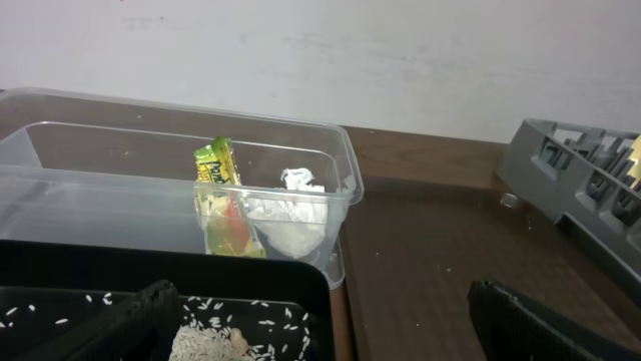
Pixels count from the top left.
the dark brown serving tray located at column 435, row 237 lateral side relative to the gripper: right
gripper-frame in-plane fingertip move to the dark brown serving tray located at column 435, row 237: right 5.2 inches and down 6.1 inches
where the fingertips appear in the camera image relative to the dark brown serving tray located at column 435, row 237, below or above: below
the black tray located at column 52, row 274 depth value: 9.7 inches
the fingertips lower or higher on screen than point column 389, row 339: higher
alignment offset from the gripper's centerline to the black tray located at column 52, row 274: left 8.1 inches and down 3.9 inches
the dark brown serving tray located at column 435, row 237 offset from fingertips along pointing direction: 9.6 inches
